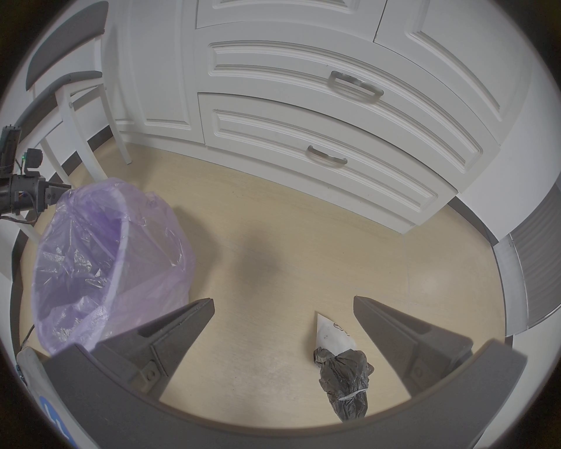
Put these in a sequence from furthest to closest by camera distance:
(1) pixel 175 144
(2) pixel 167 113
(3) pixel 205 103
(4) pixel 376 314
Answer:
(1) pixel 175 144 → (2) pixel 167 113 → (3) pixel 205 103 → (4) pixel 376 314

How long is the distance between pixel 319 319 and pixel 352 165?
0.383m

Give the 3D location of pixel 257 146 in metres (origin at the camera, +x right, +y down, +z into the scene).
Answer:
(-0.068, -0.230, 0.411)

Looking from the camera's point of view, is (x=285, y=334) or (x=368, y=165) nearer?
(x=285, y=334)

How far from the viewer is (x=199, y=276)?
0.319 meters

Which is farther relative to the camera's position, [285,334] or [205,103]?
[205,103]

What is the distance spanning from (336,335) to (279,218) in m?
0.326

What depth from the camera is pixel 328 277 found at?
1.202 ft

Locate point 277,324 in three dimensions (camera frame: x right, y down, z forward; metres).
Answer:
(-0.007, 0.213, 0.291)

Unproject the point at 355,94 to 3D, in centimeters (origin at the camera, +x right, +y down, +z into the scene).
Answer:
(15.2, -26.4, 22.7)

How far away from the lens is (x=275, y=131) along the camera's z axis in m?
0.360

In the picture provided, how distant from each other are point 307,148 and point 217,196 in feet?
0.993

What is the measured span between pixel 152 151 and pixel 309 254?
0.811 m

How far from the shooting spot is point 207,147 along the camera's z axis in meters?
0.474

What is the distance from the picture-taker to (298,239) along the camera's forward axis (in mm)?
414

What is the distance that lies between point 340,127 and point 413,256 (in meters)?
0.516

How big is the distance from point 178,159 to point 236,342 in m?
0.664

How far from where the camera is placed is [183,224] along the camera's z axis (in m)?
0.383

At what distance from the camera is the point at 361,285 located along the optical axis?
1.198ft

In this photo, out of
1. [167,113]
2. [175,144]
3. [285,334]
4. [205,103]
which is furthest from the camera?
[175,144]

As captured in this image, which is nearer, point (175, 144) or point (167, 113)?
point (167, 113)

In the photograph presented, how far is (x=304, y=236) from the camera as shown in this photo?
1.390ft

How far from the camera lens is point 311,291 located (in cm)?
34.1
